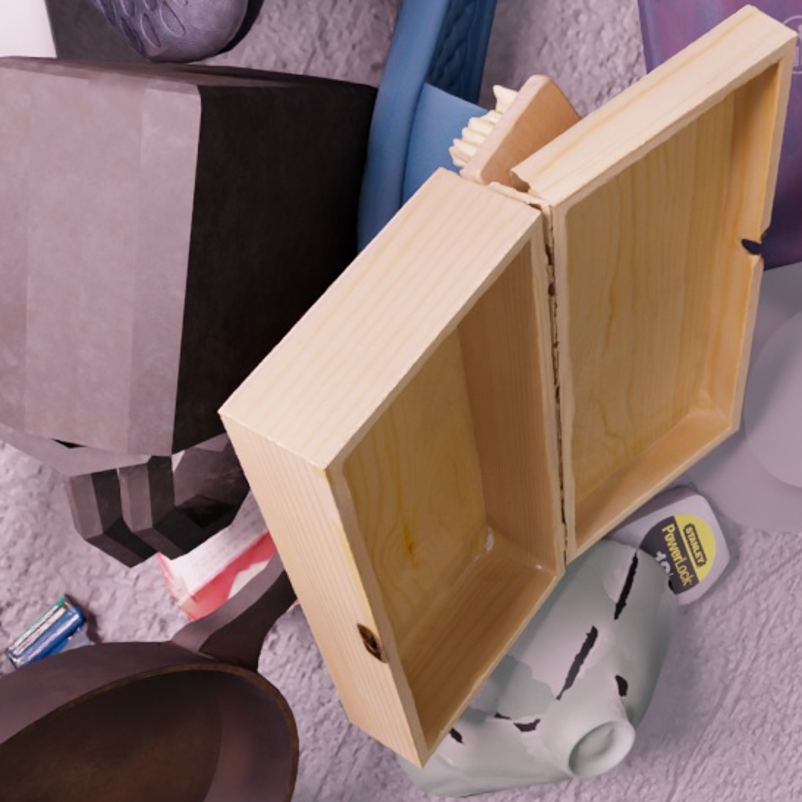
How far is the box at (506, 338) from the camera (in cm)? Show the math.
Opposite edges: (794, 41), (289, 584)
True span ≈ 30.5 cm
Span in pixels = √((794 - 289)² + (584 - 41)²) = 742 px
Focal length ≈ 1350 px
Depth = focal length · true span / span in pixels = 1350 · 30.5 / 742 = 55.5 cm
